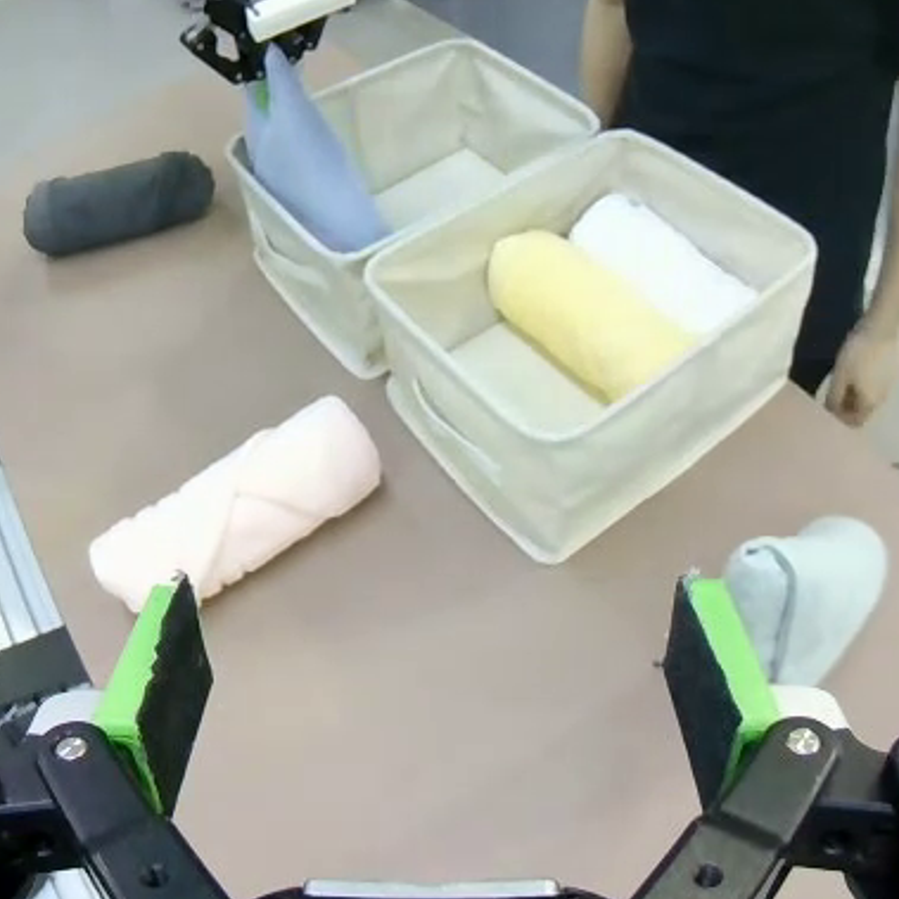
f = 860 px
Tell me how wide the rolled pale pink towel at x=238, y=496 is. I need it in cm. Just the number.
7.8

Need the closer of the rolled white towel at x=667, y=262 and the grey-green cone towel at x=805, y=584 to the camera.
grey-green cone towel

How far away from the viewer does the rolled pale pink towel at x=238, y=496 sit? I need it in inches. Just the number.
23.2

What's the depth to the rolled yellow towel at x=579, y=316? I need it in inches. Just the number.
26.2

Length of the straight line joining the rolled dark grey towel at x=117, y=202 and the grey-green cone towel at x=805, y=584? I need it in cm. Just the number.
74.1

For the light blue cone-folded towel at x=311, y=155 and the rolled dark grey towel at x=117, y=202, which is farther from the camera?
rolled dark grey towel

